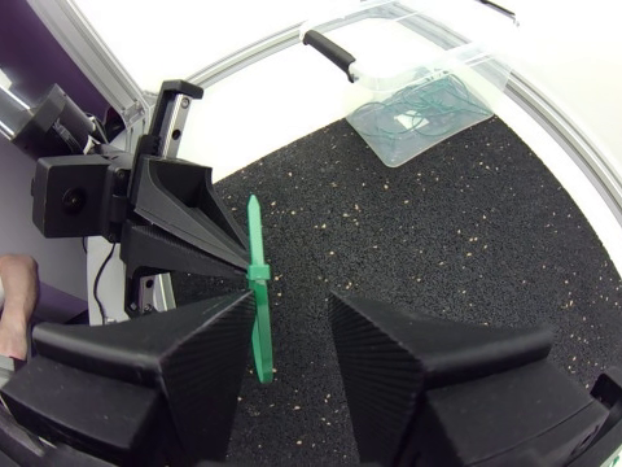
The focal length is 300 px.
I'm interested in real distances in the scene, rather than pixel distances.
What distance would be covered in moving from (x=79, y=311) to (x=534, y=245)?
1.959 m

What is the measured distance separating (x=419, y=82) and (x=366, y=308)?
10.35 inches

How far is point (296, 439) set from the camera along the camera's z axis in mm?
278

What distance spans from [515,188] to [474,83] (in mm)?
154

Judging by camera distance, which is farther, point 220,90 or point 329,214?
point 220,90

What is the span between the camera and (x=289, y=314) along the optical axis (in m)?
0.347

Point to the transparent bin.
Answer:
[464, 65]

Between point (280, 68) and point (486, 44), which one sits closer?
point (486, 44)

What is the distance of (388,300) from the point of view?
327 mm

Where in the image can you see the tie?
(259, 326)

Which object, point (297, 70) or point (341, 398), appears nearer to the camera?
point (341, 398)

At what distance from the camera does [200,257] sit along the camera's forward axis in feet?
0.430

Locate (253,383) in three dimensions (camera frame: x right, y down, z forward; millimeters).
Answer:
(-67, 182, 319)

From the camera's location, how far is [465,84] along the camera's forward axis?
12.11 inches

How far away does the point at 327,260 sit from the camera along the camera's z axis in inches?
14.41

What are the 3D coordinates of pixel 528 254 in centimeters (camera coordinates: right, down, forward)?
(27.6, 3.1, 29.9)

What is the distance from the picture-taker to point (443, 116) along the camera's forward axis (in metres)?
0.353

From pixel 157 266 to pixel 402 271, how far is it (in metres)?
0.274

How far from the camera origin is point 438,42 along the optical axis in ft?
1.324
